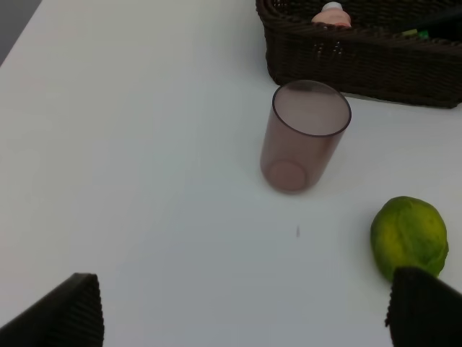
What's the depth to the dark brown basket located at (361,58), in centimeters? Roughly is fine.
~47 centimetres

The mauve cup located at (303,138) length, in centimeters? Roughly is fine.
~11 centimetres

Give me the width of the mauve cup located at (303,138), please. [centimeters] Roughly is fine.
~6 centimetres

